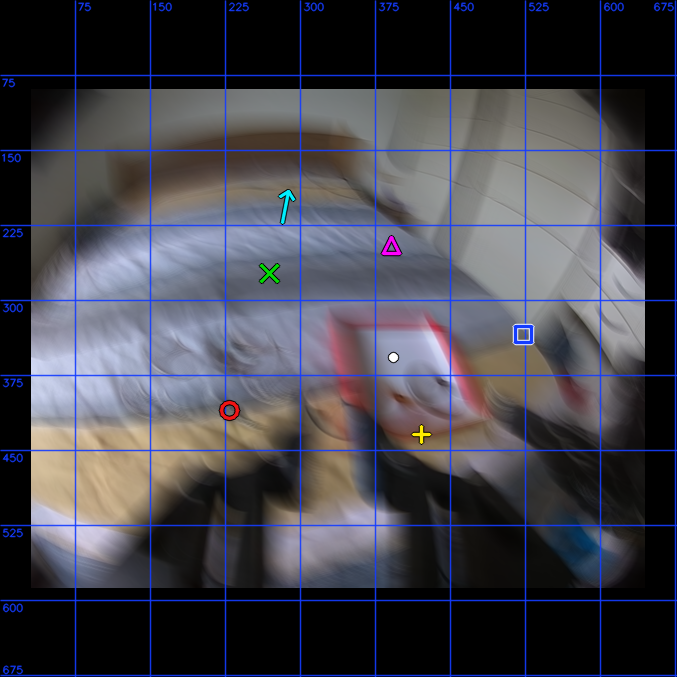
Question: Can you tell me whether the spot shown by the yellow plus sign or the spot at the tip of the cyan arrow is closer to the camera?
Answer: spot shown by the yellow plus sign

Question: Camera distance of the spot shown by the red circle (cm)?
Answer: 29.3

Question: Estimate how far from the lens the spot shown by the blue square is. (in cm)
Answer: 53.1

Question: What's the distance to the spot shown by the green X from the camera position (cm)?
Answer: 51.8

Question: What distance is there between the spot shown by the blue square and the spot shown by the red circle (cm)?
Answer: 75.0

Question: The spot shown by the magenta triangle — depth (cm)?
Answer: 75.9

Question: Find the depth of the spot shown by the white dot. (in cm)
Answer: 40.4

